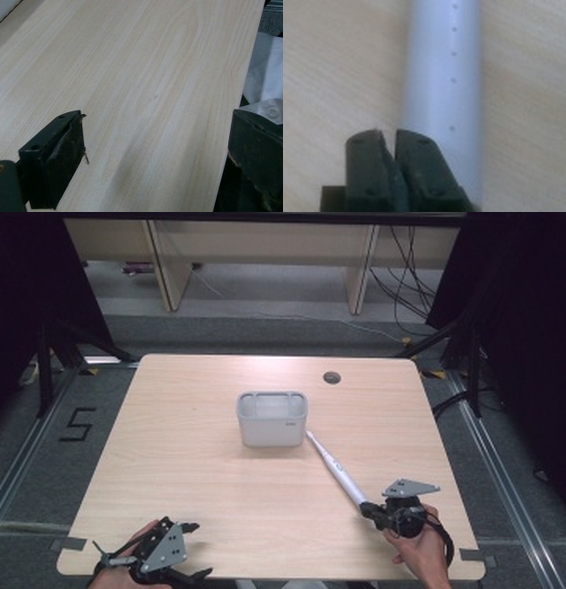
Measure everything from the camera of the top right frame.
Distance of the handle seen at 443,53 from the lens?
131 mm.
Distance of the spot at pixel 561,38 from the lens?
167 mm.
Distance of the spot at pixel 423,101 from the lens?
121 mm.
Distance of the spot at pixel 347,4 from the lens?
175 mm.
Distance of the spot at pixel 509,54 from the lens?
163 mm.
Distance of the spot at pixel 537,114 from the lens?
150 mm.
